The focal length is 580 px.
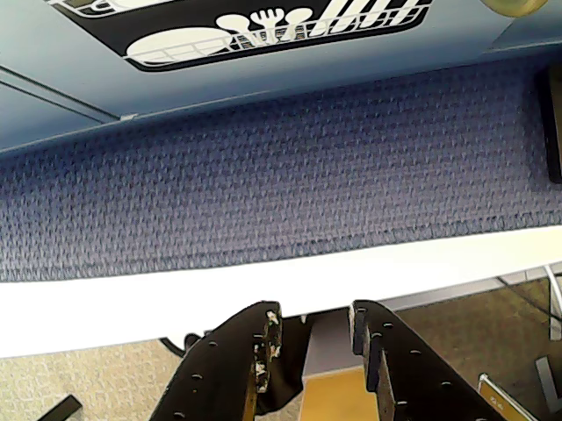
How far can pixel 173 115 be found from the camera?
1.082 feet

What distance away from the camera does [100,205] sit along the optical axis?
33.6 centimetres

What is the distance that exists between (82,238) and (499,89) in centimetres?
25.8

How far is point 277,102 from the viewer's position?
0.33m

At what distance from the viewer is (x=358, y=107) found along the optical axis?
1.063 feet

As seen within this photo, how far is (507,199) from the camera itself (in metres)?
0.33

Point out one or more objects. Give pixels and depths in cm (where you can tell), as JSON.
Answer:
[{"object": "dishwasher door", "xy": [246, 31]}, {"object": "blue mat", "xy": [263, 174], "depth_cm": 33.0}]

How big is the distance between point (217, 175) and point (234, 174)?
0.033 feet

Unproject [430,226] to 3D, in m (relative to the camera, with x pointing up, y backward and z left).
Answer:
(-0.011, -0.331, -0.075)

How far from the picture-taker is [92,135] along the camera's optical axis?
33.2cm

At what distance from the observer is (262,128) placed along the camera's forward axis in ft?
1.07

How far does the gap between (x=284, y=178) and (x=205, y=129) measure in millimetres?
54

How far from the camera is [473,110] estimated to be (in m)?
0.32

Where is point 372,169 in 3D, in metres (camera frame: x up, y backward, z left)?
(0.022, -0.327, -0.041)

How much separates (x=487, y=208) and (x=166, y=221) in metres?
0.19
